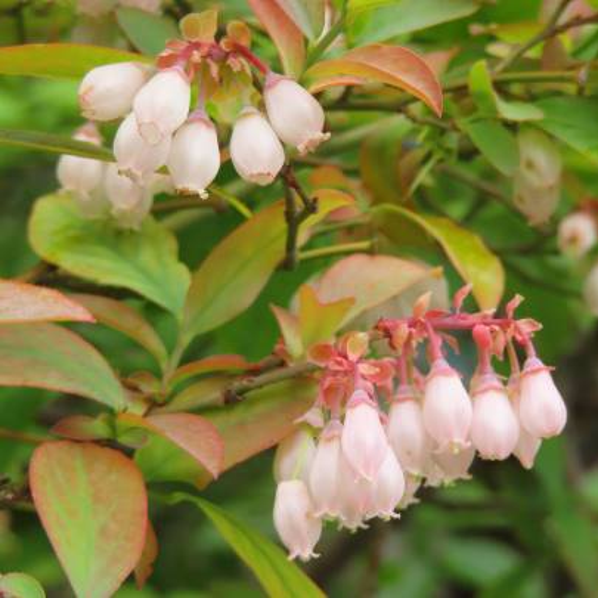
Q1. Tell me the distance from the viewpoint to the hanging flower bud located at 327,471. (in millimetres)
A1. 209mm

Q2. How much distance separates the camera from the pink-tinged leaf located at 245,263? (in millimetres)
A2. 236mm

